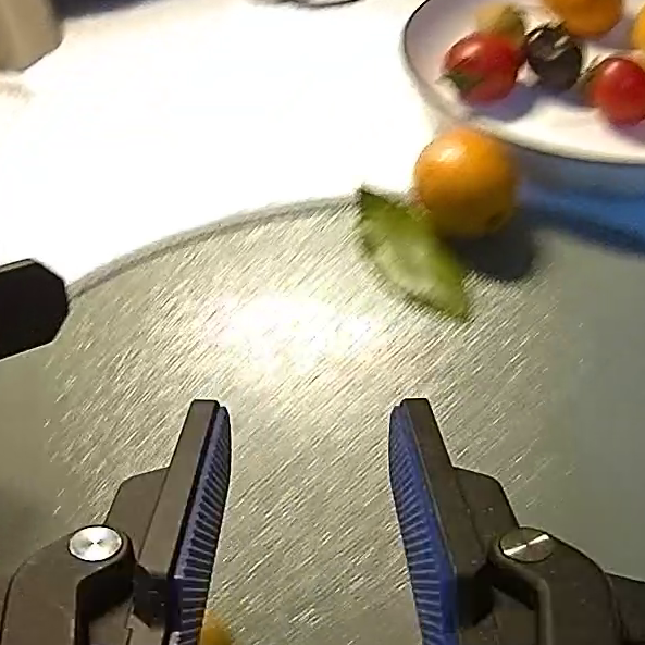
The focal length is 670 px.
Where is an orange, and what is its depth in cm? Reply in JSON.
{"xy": [466, 176], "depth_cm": 20.5}
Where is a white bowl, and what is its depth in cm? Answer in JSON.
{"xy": [586, 157], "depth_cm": 20.1}
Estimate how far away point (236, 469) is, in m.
0.176
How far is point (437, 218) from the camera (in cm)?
21.3
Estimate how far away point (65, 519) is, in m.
0.170
